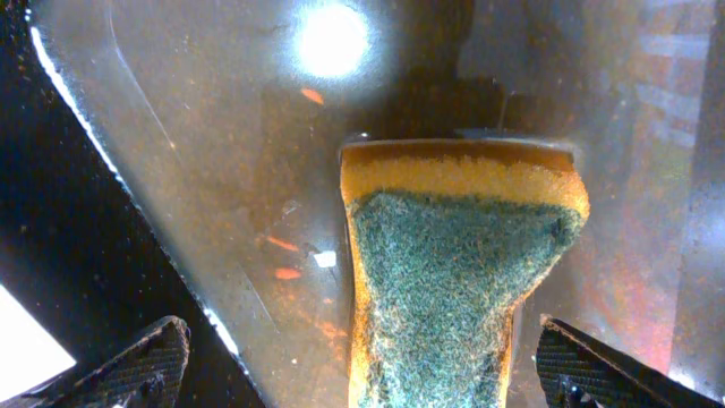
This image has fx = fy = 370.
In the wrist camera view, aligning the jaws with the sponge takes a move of 23 millimetres to the right and 37 millimetres up.
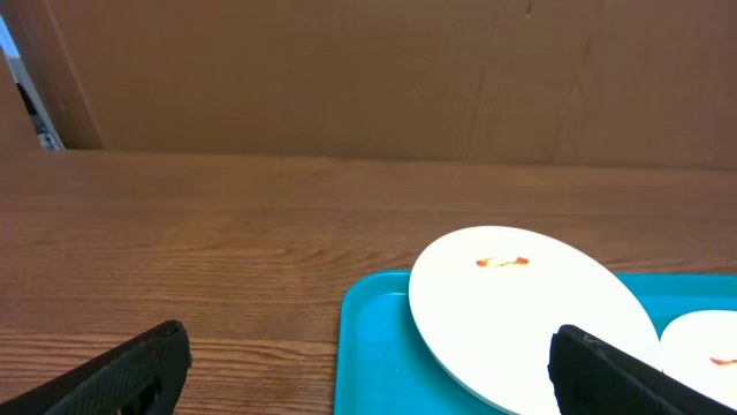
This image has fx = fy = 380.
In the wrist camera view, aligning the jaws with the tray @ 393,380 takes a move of 17 millimetres to the right and 156 millimetres down.
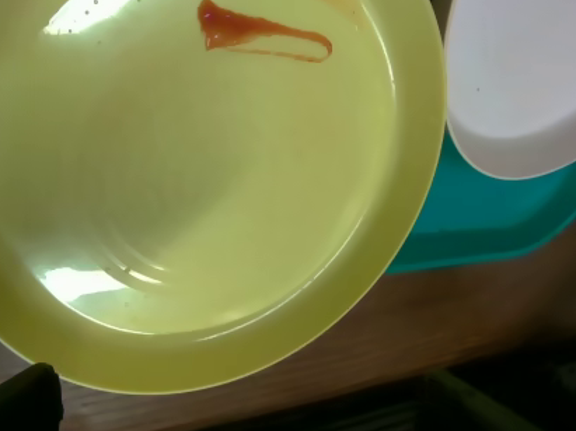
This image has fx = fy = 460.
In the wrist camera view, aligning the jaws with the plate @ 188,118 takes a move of 17 millimetres to the left and 35 millimetres up.
